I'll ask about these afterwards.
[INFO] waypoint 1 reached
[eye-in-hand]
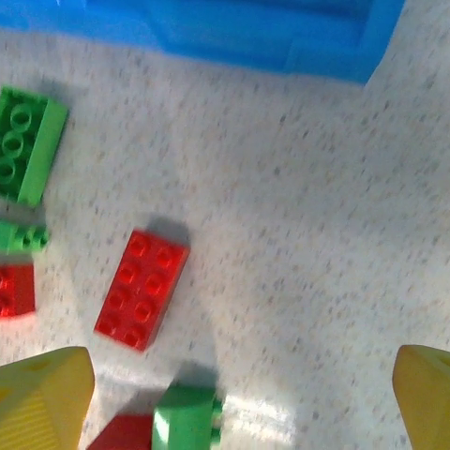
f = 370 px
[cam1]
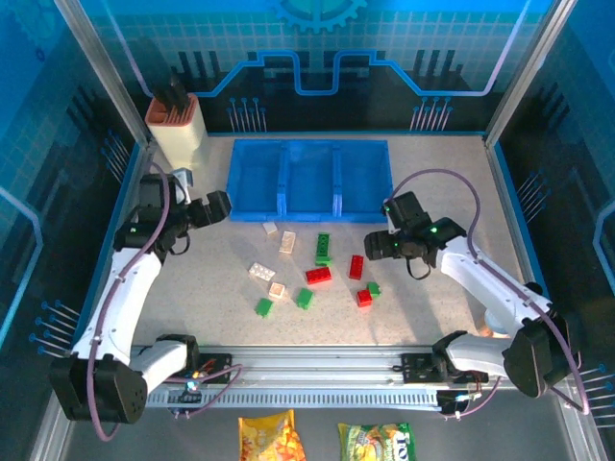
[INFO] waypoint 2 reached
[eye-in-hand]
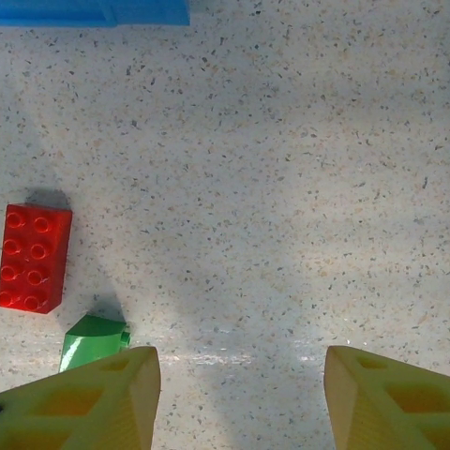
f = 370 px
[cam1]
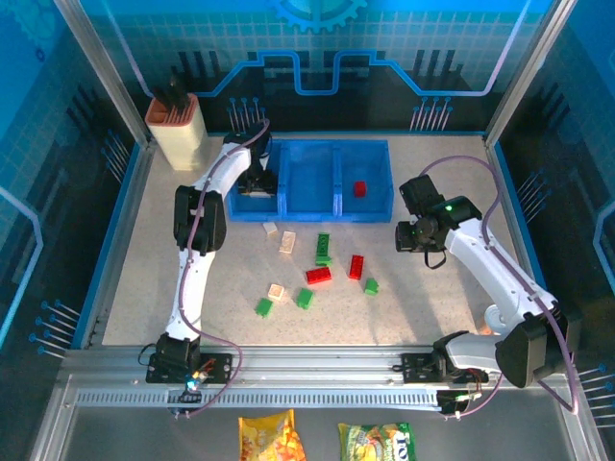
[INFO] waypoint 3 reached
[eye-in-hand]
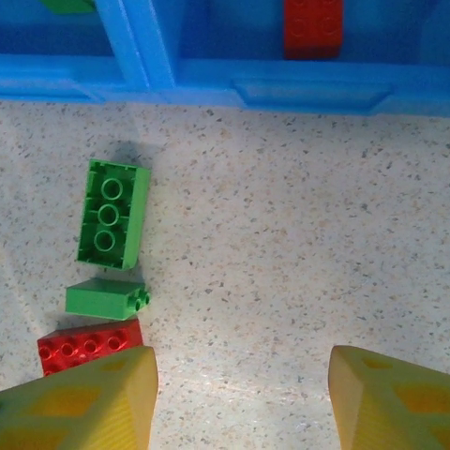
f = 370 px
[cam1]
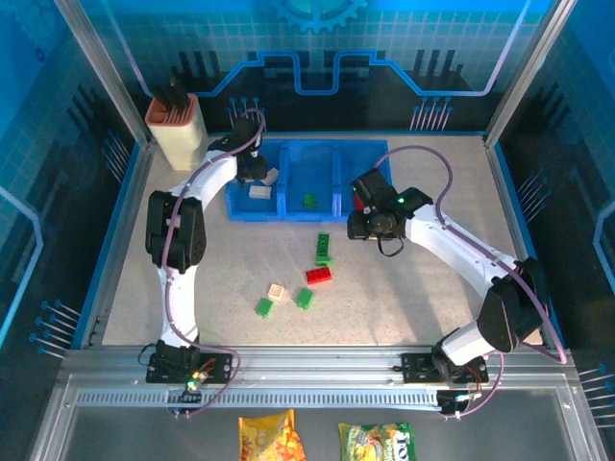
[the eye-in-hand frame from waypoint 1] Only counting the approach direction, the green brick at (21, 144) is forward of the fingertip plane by 15.0 centimeters.
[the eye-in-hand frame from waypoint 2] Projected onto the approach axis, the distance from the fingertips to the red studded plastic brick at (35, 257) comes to 11.5 centimeters.
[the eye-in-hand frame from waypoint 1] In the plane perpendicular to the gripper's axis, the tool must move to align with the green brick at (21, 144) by 13.2 centimeters left and 2.1 centimeters up.
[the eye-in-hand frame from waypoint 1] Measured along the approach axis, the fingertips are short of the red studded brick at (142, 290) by 9.8 centimeters.
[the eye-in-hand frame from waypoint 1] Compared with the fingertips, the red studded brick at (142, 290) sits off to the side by 5.4 centimeters left.
